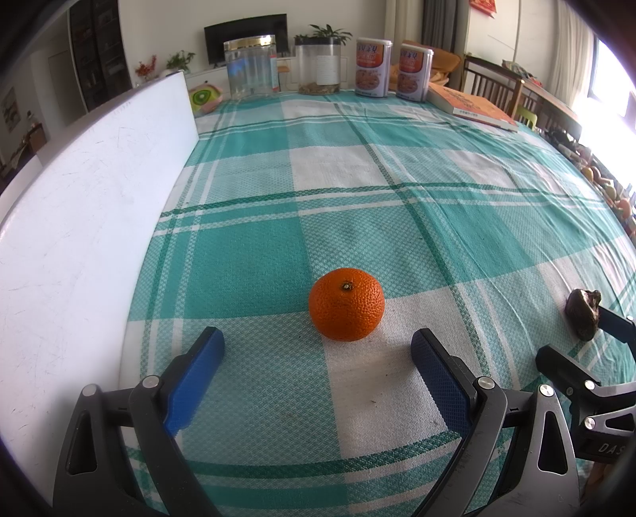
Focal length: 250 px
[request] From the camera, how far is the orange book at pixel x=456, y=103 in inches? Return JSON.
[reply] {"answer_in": 13.3}
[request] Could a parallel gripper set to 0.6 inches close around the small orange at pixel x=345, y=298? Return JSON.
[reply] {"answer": false}
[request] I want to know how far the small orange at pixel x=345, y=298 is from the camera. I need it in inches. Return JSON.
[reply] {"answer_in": 3.9}
